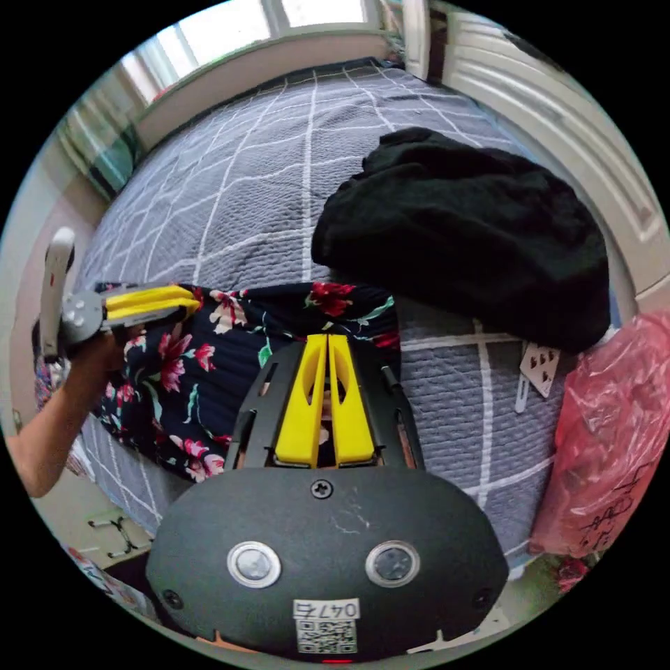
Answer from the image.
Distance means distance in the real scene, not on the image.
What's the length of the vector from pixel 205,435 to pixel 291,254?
From pixel 205,435 to pixel 291,254 it is 225 millimeters.
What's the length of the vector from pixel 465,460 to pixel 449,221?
From pixel 465,460 to pixel 449,221 it is 214 millimeters.
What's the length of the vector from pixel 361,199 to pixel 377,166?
From pixel 361,199 to pixel 377,166 it is 76 millimeters.
